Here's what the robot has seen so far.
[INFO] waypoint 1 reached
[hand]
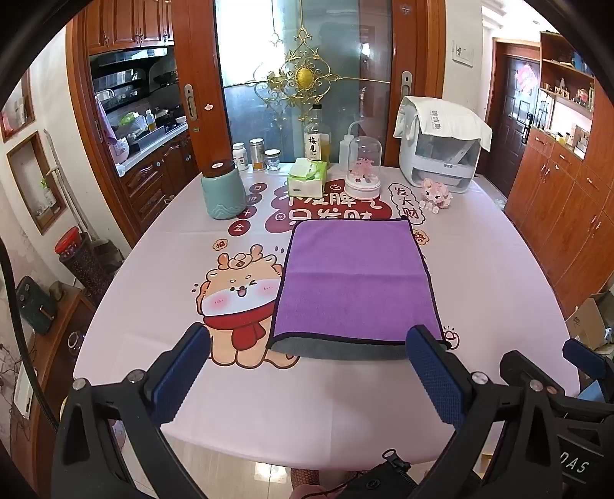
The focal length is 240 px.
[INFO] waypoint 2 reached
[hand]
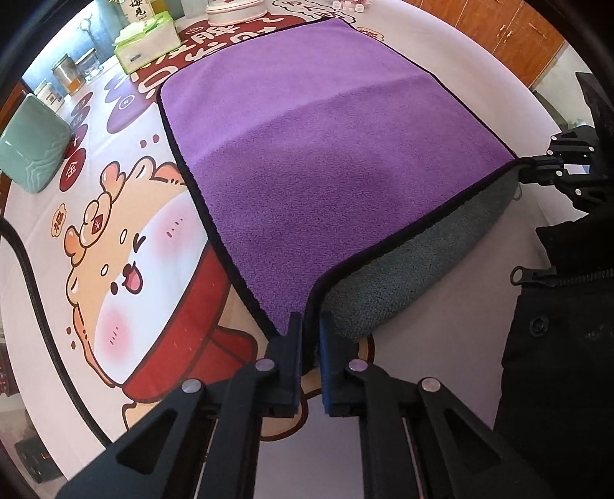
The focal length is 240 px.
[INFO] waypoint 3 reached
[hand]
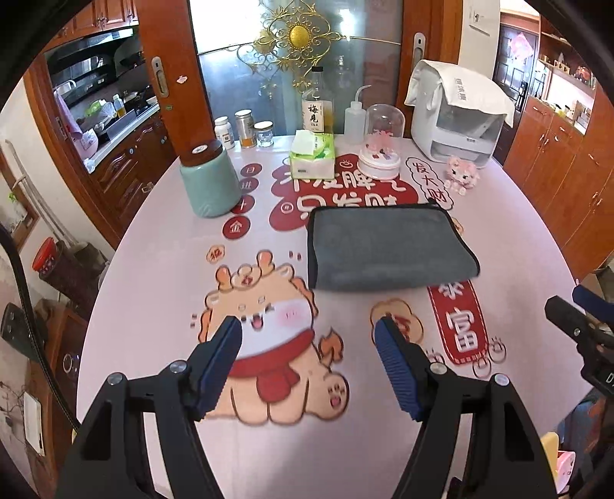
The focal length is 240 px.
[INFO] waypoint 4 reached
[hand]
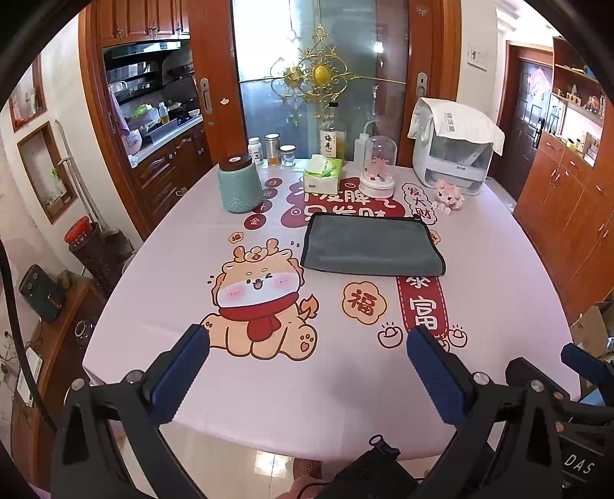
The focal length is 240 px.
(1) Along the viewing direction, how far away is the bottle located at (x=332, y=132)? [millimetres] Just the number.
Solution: 679
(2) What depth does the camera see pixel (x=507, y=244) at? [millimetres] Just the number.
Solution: 493
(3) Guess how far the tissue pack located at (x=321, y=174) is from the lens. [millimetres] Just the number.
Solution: 613
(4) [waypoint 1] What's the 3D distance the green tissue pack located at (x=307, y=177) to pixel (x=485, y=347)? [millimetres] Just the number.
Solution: 581
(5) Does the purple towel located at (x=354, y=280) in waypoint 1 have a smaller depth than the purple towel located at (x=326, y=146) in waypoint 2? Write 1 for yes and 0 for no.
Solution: 0
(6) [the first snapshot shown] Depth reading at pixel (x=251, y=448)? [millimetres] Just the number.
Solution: 239
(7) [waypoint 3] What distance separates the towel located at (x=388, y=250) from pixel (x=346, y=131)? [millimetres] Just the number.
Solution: 425
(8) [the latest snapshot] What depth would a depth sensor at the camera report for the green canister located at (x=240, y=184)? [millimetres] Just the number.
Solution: 544
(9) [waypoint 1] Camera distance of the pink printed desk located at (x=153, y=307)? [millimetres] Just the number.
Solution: 402
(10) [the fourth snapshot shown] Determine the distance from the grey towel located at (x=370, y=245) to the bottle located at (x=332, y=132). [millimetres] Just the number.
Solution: 433
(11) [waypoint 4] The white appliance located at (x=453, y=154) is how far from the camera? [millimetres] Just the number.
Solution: 585
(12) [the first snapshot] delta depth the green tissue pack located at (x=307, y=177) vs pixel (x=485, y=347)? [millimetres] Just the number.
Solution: 301
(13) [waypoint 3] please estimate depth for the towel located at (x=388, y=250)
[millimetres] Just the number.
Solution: 370
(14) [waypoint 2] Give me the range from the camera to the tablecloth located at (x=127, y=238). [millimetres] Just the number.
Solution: 142
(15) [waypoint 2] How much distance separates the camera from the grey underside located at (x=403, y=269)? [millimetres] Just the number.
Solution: 140
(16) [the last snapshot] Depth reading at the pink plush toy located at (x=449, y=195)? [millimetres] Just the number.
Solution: 552
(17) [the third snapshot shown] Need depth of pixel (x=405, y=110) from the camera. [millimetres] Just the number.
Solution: 591
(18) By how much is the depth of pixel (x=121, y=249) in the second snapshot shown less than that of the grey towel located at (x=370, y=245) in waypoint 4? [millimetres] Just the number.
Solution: 340
